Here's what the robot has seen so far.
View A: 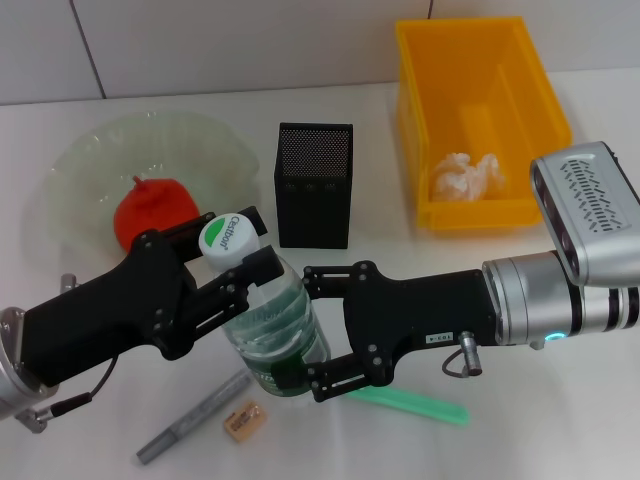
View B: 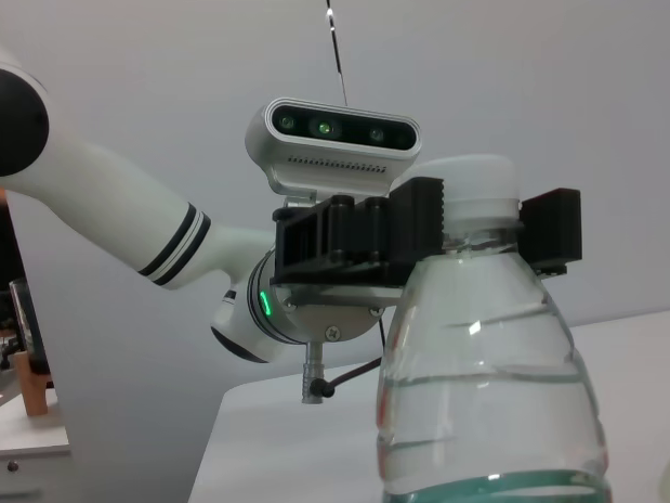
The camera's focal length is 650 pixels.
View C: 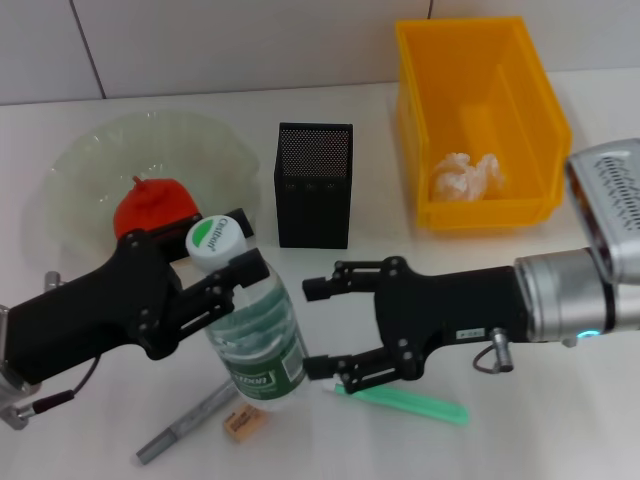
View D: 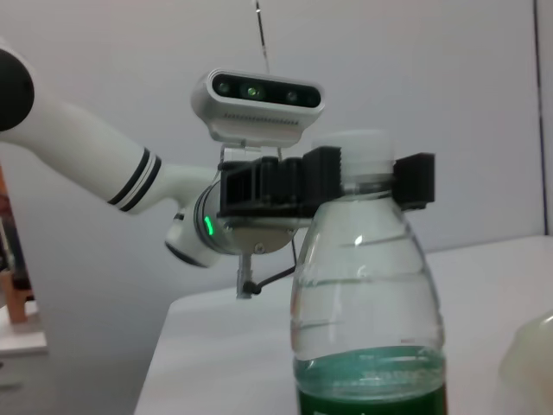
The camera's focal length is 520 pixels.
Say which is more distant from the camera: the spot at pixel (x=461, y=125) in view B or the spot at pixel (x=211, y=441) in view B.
That would be the spot at pixel (x=461, y=125) in view B.

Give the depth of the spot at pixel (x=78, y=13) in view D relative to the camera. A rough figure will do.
I'd say 738 mm.

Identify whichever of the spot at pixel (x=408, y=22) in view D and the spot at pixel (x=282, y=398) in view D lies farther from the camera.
That's the spot at pixel (x=408, y=22) in view D.

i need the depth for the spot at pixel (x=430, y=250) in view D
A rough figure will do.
It's about 847 mm away.

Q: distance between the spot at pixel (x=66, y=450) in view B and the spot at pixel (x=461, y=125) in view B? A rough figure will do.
I'd say 914 mm.

